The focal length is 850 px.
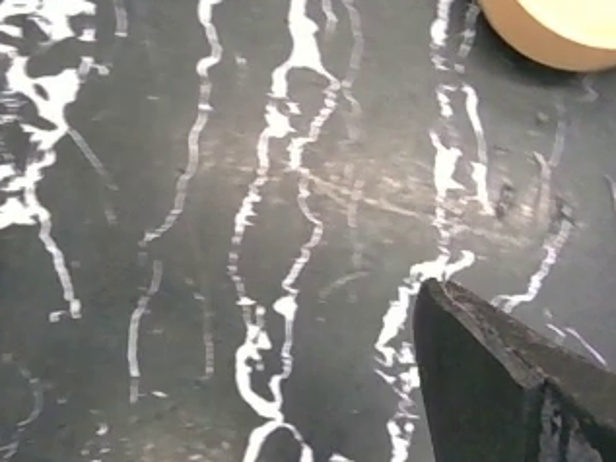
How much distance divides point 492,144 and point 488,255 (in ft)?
0.14

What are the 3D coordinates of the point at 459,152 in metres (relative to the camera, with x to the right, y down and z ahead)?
(0.056, -0.030, 0.324)

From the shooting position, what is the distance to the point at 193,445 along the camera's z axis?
31.5 cm

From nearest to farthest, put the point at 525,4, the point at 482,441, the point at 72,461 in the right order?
the point at 482,441, the point at 525,4, the point at 72,461

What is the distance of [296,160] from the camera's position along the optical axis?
0.32 metres

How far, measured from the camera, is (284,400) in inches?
12.48

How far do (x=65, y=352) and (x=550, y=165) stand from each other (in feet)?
0.64

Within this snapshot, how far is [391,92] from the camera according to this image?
1.065 feet

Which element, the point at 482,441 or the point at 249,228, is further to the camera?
the point at 249,228

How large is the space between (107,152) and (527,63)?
16.4 cm

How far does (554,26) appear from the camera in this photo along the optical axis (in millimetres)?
282

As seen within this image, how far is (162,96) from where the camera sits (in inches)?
12.71

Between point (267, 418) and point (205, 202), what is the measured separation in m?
0.08

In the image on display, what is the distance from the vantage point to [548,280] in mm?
321

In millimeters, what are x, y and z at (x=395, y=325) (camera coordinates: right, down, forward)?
(32, 35, 319)

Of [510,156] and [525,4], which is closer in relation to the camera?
[525,4]

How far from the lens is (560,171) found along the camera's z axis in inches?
12.75

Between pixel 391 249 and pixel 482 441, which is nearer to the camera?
pixel 482 441

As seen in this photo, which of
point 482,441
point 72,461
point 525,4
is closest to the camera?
point 482,441

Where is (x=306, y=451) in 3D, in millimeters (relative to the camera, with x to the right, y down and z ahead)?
(-2, 81, 316)

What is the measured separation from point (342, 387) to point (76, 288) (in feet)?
0.35

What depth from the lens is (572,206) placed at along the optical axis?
0.32 metres

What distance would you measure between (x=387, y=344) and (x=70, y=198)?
5.22 inches
